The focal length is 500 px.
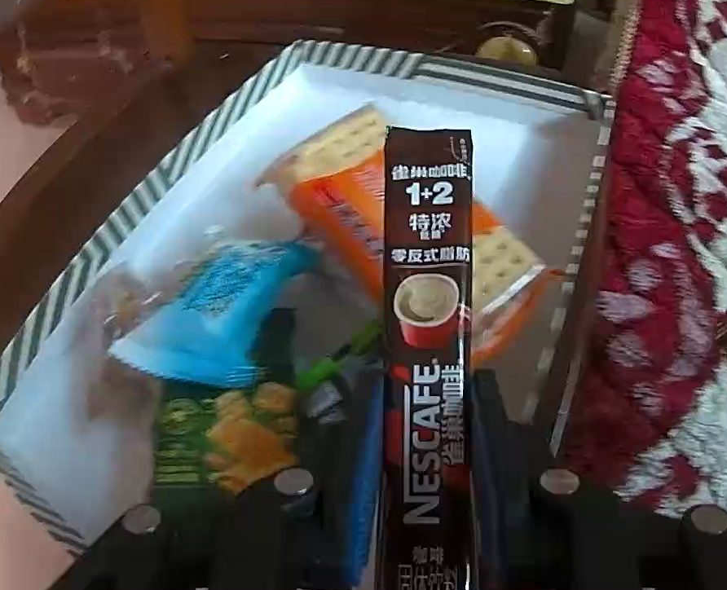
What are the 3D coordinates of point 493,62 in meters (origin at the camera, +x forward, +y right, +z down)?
(0.344, 0.097, -0.178)

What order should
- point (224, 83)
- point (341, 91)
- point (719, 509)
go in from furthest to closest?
1. point (224, 83)
2. point (341, 91)
3. point (719, 509)

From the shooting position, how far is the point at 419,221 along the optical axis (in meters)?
0.131

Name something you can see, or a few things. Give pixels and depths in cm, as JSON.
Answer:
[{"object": "green packet", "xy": [226, 437], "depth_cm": 15.0}, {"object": "orange cracker pack", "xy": [350, 217], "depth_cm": 18.5}, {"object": "brown Nescafe coffee stick", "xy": [430, 329], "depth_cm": 11.9}, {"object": "blue packet", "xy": [218, 305], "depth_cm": 15.9}]

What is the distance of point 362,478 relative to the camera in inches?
3.38

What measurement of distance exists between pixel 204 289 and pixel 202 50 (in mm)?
359

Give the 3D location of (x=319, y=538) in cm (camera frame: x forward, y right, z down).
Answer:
(7.5, -0.8, 4.0)

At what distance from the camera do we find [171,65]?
16.00 inches

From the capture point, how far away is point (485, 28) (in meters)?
0.517

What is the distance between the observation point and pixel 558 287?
180 millimetres

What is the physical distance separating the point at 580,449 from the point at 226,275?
0.166m

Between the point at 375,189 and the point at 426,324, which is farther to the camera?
the point at 375,189

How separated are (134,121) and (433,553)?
0.385 metres

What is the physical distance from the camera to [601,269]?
24.4 cm

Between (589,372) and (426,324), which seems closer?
(426,324)

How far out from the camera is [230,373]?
160mm

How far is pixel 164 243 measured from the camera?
0.269 m

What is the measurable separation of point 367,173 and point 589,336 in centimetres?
13.2
